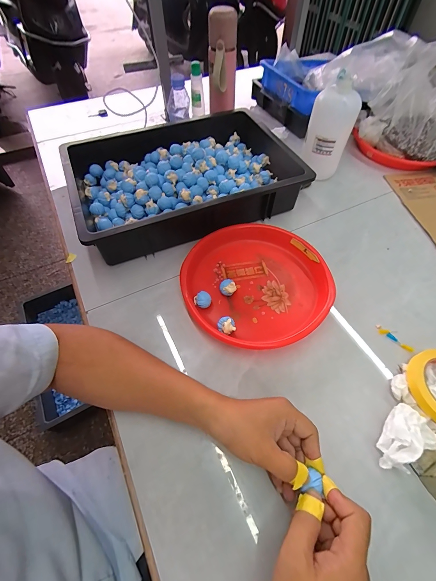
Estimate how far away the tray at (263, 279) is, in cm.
48.5
